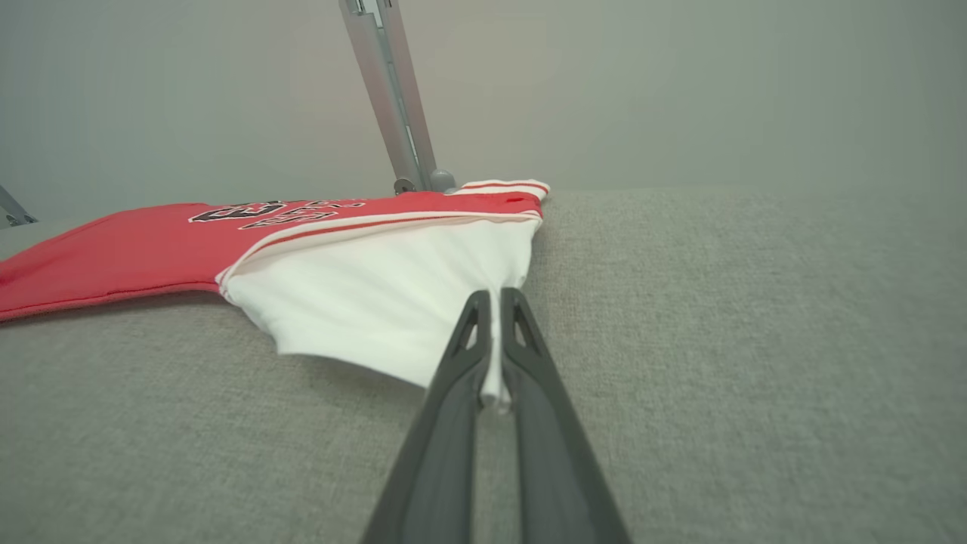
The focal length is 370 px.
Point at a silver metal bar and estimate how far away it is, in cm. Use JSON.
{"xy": [393, 99], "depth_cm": 53.8}
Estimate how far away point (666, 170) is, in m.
0.530
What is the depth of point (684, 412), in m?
0.141
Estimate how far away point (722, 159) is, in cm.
50.6
